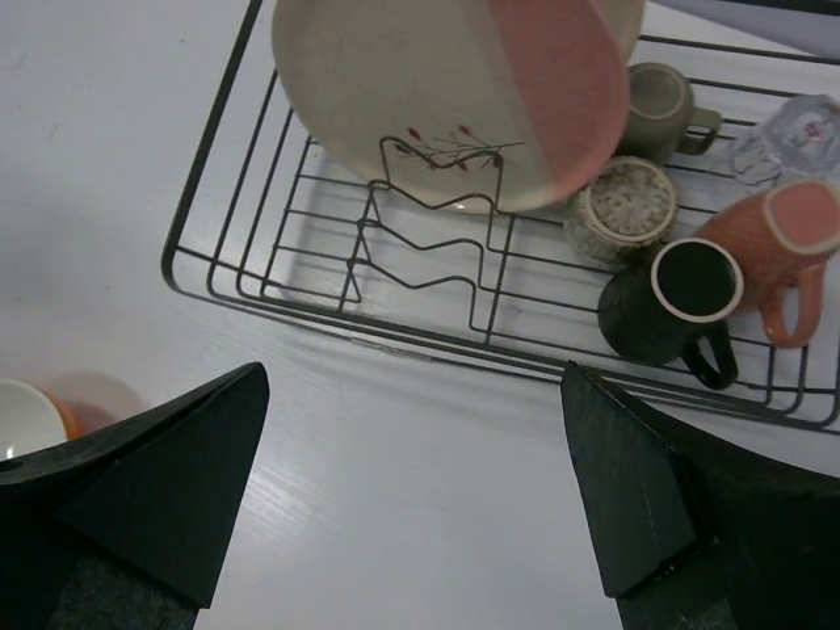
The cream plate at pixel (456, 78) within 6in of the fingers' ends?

no

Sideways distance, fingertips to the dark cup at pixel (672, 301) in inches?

5.3 to the right

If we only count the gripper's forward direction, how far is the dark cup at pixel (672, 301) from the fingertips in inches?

4.1

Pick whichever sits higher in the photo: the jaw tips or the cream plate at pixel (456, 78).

the cream plate at pixel (456, 78)

